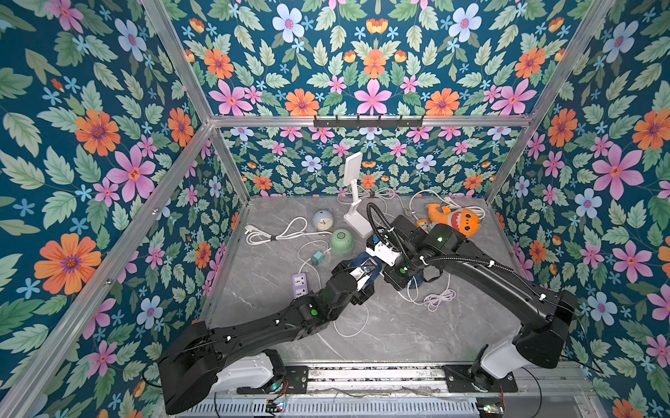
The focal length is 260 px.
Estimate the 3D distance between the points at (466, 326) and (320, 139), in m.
0.869
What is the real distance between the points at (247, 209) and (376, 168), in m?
0.631
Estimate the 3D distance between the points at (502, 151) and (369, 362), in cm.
97.2
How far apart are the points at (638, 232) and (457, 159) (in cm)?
61.7
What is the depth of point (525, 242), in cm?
102.7
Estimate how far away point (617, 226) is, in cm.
67.3
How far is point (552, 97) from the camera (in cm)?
87.0
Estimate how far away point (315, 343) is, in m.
0.823
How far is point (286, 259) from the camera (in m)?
1.018
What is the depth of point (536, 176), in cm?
95.4
